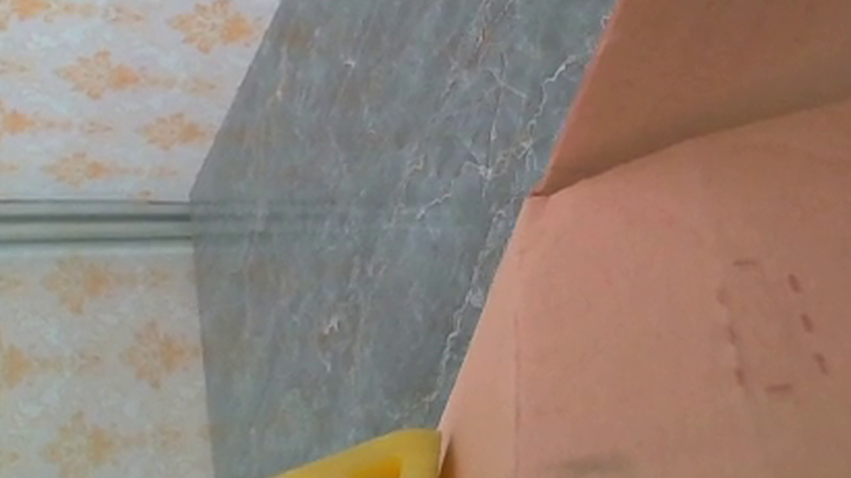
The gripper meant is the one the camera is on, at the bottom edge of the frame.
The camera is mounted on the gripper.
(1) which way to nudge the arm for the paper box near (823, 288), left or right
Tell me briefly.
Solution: The paper box near (823, 288)? right.
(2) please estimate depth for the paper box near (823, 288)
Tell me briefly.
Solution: 2.5 in from the camera.
